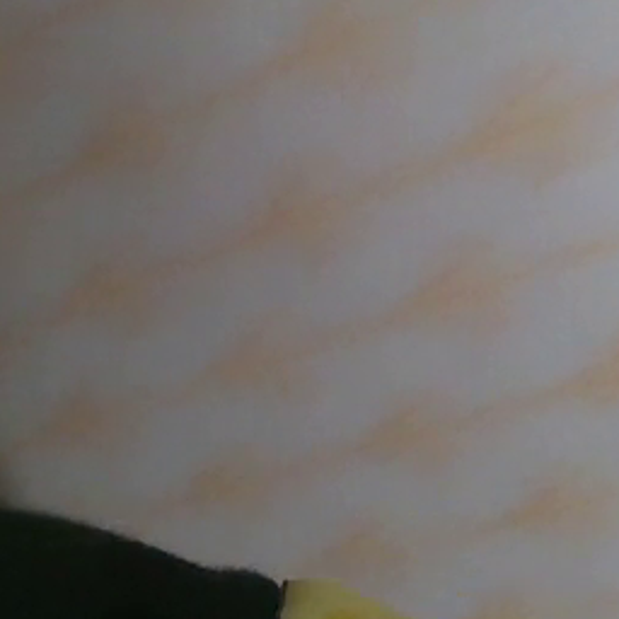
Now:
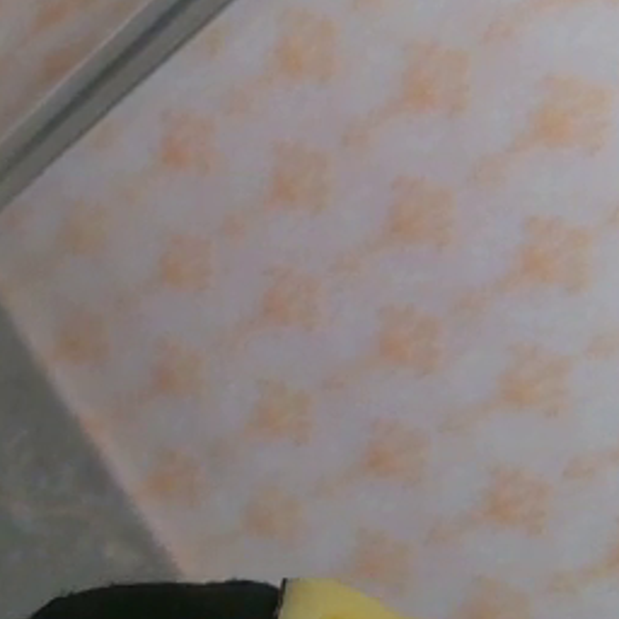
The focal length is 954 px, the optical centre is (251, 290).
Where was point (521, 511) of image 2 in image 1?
[248, 488]
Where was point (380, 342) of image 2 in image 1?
[95, 277]
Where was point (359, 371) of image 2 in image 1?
[66, 307]
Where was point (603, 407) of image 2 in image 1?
[356, 390]
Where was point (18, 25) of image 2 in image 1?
out of view
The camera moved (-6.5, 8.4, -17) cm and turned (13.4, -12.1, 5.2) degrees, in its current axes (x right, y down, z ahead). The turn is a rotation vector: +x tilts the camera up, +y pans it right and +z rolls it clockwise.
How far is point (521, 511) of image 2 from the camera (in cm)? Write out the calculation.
Same point in image 1: (248, 488)
Lens distortion: small
Corrected for the turn = (248, 488) rotated by (-13.4, 12.1, -5.2) degrees = (493, 736)
Disparity in y = 736 − 511 = 225 px
Pixels from centre = 736 − 290 = 446 px
Depth = (focal length × move down − pixels from centre × move ahead) / disparity = (954 × 8.4 − 446 × (-17)) / 225 = (8013.6 − (-7582)) / 225 = 15595.6 / 225 = 69.3 cm
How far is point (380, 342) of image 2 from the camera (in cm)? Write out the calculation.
Same point in image 1: (95, 277)
Lens distortion: small
Corrected for the turn = (95, 277) rotated by (-13.4, 12.1, -5.2) degrees = (307, 508)
Disparity in y = 508 − 342 = 166 px
Pixels from centre = 508 − 290 = 218 px
Depth = (focal length × move down − pixels from centre × move ahead) / disparity = (954 × 8.4 − 218 × (-17)) / 166 = (8013.6 − (-3706)) / 166 = 11719.6 / 166 = 70.6 cm
